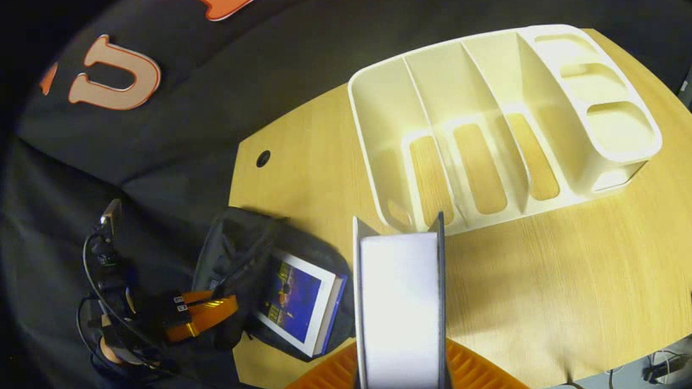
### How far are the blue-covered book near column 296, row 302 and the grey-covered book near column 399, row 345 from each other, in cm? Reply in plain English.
The direct distance between the blue-covered book near column 296, row 302 and the grey-covered book near column 399, row 345 works out to 35.6 cm.

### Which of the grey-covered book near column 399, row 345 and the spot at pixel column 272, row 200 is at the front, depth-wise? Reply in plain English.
Looking at the grey-covered book near column 399, row 345 and the spot at pixel column 272, row 200, the camera sits closer to the grey-covered book near column 399, row 345.

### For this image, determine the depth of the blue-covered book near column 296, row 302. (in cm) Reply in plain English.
The range from the camera to the blue-covered book near column 296, row 302 is 41.3 cm.

